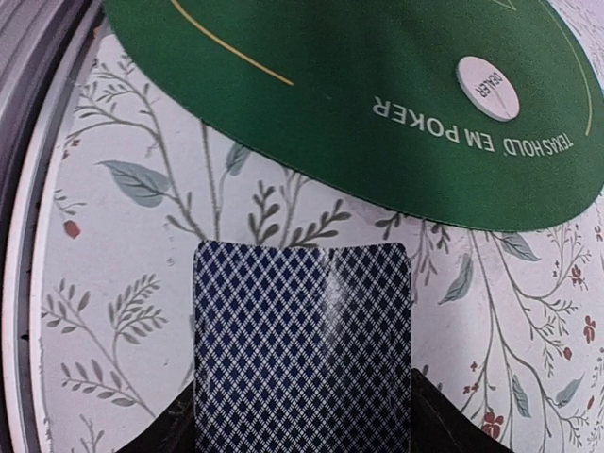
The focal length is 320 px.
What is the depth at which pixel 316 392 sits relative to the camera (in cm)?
7.3

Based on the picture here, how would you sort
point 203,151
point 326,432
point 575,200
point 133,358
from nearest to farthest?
point 326,432, point 133,358, point 203,151, point 575,200

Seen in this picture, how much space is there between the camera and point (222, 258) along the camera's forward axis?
8.3 centimetres

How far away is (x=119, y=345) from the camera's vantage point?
0.094 m

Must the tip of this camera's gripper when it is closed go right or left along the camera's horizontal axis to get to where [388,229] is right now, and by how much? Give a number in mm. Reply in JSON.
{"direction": "right", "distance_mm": 32}

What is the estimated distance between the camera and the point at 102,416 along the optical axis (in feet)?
0.278

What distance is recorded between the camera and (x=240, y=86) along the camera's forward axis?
0.423 ft

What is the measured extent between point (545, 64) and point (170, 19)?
0.930 ft

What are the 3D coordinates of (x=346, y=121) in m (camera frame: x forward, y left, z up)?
(0.133, -0.019, 0.044)

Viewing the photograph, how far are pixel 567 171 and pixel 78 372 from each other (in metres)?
0.279

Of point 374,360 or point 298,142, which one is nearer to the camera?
point 374,360

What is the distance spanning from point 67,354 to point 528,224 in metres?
0.214

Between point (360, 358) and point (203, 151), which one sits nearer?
point (360, 358)

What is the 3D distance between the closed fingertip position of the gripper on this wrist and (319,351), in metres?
0.027

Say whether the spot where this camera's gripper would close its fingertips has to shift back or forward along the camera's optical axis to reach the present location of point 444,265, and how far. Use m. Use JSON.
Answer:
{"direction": "forward", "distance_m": 0.032}

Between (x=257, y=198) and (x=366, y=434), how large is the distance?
8.7 cm

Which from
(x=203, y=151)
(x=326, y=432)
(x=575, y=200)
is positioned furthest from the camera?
(x=575, y=200)

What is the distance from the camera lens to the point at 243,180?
119mm

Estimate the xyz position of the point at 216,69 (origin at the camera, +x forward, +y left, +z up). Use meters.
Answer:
(0.130, 0.039, 0.070)

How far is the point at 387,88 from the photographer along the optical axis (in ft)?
0.471

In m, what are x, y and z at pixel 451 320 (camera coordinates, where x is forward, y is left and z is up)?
(0.119, -0.061, -0.039)

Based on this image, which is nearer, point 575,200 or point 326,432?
point 326,432

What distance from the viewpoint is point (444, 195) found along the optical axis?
0.133 meters

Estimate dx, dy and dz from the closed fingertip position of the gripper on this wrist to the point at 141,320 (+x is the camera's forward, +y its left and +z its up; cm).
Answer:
(0.5, 5.7, 1.9)

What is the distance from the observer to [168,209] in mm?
111

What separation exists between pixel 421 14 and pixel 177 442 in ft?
0.804

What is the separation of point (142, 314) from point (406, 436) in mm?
92
